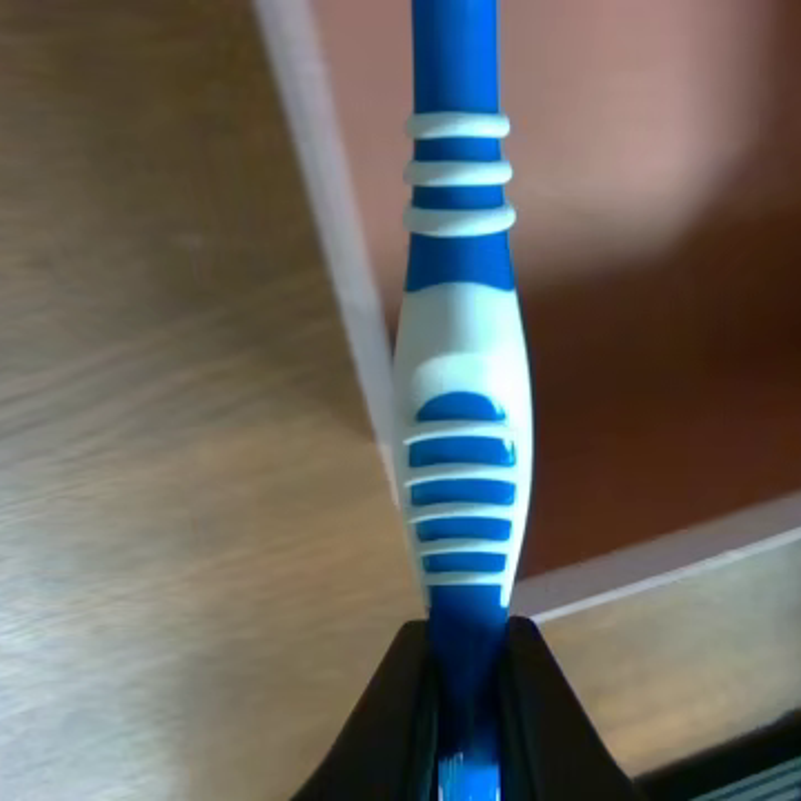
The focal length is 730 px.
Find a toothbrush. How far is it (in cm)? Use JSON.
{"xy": [461, 359], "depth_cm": 7.6}
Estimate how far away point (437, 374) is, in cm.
7.6
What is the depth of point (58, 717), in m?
0.284
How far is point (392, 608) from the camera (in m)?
0.303
